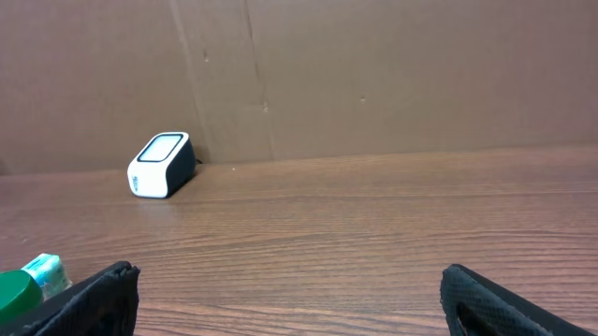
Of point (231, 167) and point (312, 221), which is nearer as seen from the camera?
point (312, 221)

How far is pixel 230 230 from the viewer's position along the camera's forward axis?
44.0 cm

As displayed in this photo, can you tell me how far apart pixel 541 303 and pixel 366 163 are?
1.141 feet

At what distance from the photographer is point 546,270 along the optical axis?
12.13 inches

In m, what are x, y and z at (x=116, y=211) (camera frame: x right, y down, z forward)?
(-0.328, 0.077, 0.539)

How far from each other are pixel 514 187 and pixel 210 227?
0.457 meters

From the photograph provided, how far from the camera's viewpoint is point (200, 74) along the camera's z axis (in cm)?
60.6

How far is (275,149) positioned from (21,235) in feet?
1.534

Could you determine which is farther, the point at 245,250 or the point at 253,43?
the point at 253,43

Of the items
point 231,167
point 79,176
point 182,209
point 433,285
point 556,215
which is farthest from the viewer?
point 79,176

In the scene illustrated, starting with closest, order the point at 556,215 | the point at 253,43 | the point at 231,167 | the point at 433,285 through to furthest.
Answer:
the point at 433,285 → the point at 556,215 → the point at 253,43 → the point at 231,167

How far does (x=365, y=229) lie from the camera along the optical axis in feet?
1.325

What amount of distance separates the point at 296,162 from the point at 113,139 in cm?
44.4

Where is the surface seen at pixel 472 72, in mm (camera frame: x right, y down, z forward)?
(302, -167, 528)

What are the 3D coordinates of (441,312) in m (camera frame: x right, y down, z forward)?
(0.132, 0.134, 0.280)

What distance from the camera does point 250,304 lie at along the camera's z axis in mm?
317

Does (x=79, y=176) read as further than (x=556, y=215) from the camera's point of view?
Yes

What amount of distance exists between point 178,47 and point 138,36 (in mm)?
87

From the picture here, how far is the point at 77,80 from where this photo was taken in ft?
2.172

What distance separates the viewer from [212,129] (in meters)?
0.654

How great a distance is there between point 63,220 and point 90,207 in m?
0.046

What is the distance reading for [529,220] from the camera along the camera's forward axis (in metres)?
0.379

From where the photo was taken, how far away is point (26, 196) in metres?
0.657
